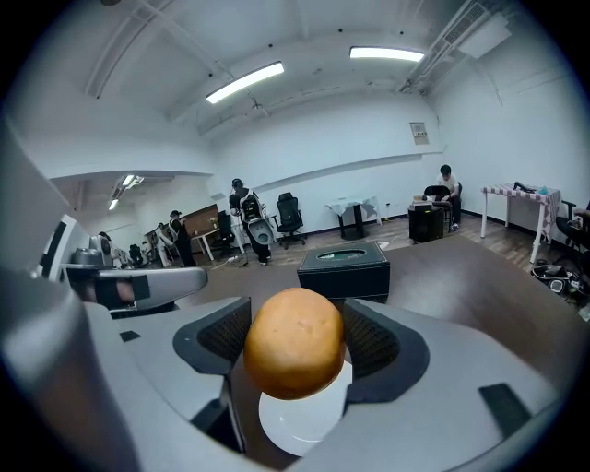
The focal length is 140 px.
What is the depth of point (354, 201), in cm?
225.1
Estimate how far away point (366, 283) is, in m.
0.287
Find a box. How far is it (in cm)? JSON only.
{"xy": [342, 269], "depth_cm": 29.5}
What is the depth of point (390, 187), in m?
2.893
